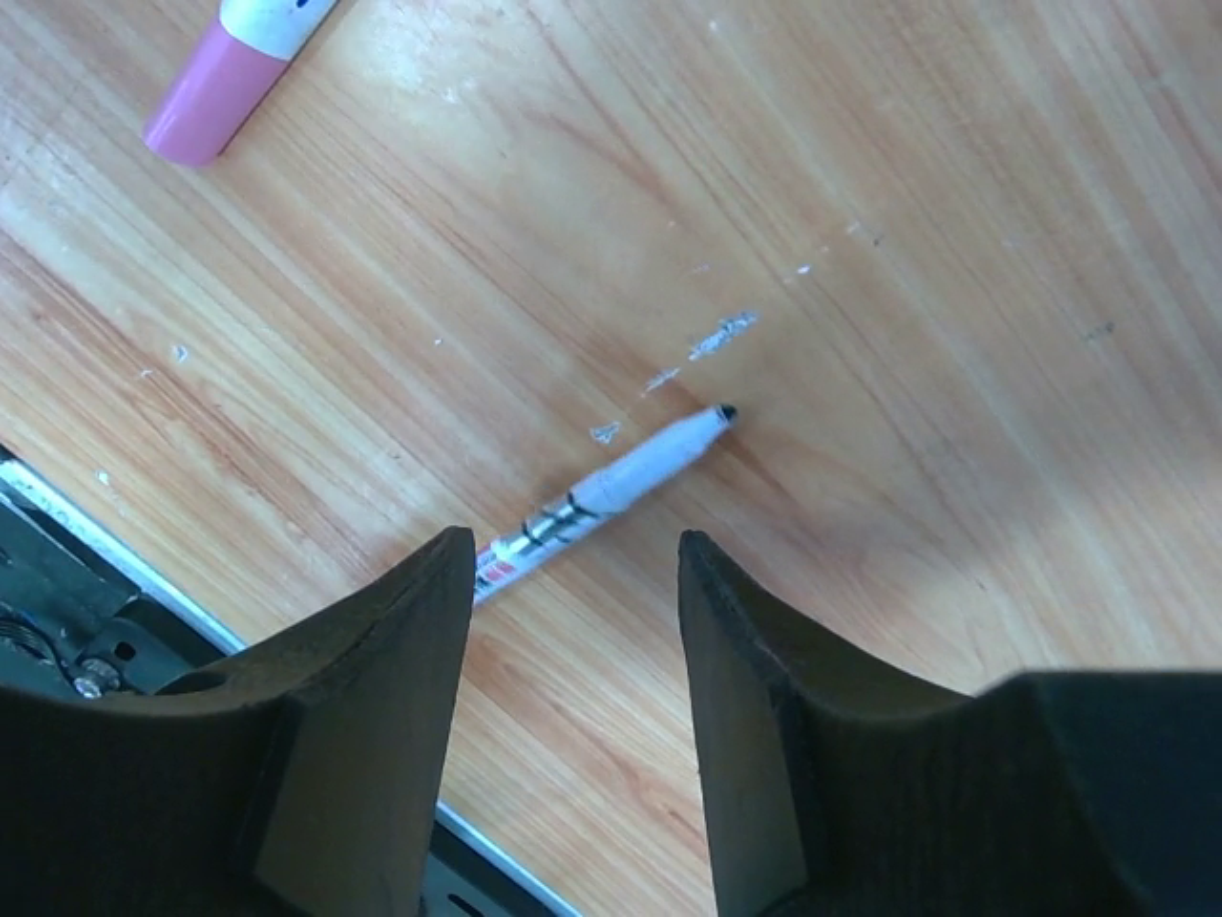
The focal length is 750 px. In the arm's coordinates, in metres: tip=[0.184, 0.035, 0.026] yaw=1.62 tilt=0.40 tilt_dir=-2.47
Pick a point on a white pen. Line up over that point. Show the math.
White pen: pixel (617, 486)
Spot straight below the gripper: (588, 516)
Error right in the image ≈ 0.006 m
Error up in the image ≈ 0.009 m
Image right, in the arm's axes = (cos(yaw), sin(yaw)) = (cos(1.62), sin(1.62)) = (-0.049, 0.999)
Image up, in the arm's axes = (-sin(yaw), cos(yaw)) = (-0.999, -0.049)
Move = error right × image right + error up × image up = 0.006 × (-0.049, 0.999) + 0.009 × (-0.999, -0.049) = (-0.009, 0.006) m
Goal = tip + move = (0.184, 0.035) + (-0.009, 0.006) = (0.175, 0.041) m
Distance to move = √((-0.009)² + 0.006²) = 0.011 m
Lined up before the move (within 0.02 m)? 0.011 < 0.02, so yes
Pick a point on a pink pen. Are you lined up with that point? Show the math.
Pink pen: pixel (252, 39)
Spot straight below the gripper: (588, 516)
Error right in the image ≈ -0.054 m
Error up in the image ≈ 0.090 m
Image right, in the arm's axes = (cos(yaw), sin(yaw)) = (cos(1.62), sin(1.62)) = (-0.049, 0.999)
Image up, in the arm's axes = (-sin(yaw), cos(yaw)) = (-0.999, -0.049)
Move = error right × image right + error up × image up = -0.054 × (-0.049, 0.999) + 0.090 × (-0.999, -0.049) = (-0.087, -0.058) m
Goal = tip + move = (0.184, 0.035) + (-0.087, -0.058) = (0.097, -0.023) m
Distance to move = √((-0.087)² + (-0.058)²) = 0.105 m
Lined up (within 0.02 m)? 0.105 ≥ 0.02, so no
